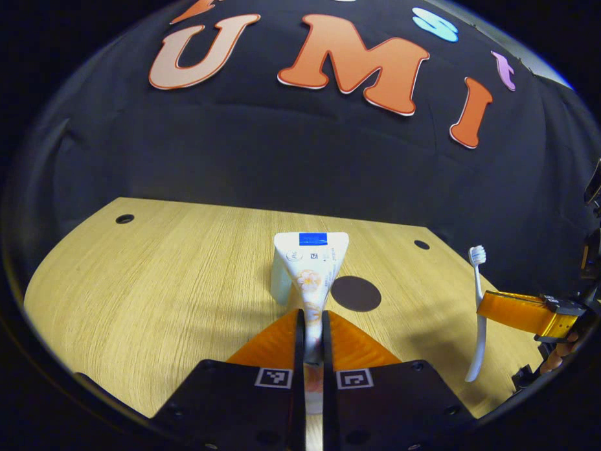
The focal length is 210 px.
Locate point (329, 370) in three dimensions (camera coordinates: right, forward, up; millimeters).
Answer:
(12, 69, -72)

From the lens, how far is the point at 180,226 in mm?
475

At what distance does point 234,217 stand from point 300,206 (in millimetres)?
202

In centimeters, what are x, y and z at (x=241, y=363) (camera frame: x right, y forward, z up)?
(-2.8, 7.3, -7.2)

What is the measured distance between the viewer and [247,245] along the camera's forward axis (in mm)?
468

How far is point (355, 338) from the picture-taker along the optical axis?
98 millimetres

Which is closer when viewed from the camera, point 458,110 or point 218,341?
point 218,341

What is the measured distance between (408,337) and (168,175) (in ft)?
2.518

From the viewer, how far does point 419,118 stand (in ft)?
1.501

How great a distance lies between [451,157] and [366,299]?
0.592m

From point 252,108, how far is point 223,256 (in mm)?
417

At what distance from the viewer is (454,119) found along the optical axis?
1.446ft

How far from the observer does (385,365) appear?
0.063 m

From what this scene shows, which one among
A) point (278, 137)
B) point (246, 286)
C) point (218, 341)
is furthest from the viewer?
point (278, 137)

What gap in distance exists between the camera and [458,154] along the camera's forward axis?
520 millimetres

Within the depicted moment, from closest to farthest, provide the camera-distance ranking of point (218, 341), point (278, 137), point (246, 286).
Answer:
point (218, 341), point (246, 286), point (278, 137)

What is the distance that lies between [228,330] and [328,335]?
229 millimetres

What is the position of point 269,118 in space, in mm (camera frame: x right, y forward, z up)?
(-83, 463, 312)

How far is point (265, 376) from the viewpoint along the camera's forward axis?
60 millimetres

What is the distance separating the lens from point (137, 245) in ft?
1.202

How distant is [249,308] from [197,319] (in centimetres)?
9.1

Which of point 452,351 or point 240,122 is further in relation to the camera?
point 240,122

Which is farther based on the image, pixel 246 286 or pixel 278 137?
pixel 278 137
